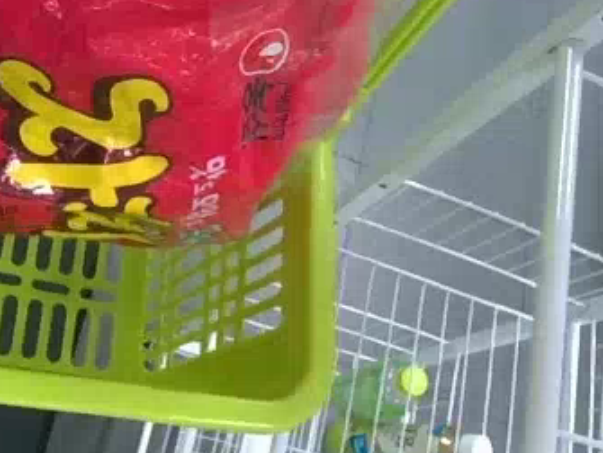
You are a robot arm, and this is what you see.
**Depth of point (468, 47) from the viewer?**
1.718 meters.

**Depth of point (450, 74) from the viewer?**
1.675 meters.

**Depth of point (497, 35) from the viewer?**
1.760 meters.

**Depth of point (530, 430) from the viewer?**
0.266 meters.

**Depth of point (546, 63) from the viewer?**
0.353 meters.

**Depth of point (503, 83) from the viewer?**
0.375 meters.

